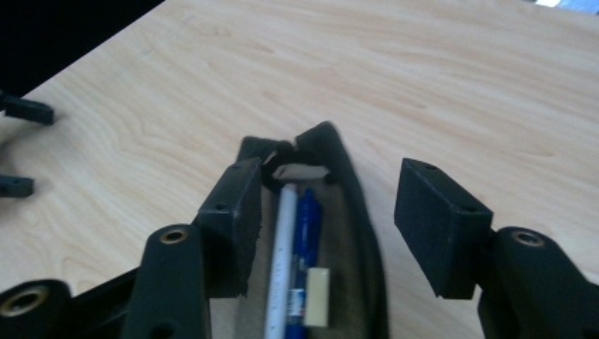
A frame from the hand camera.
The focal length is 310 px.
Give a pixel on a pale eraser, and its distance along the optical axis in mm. [317, 305], 186mm
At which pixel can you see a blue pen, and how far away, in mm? [305, 233], 214mm
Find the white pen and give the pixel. [281, 262]
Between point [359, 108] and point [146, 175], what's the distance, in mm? approx 203mm
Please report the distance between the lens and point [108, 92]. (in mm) Roughly 354mm.
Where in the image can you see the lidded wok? This photo doesn't show any lidded wok.
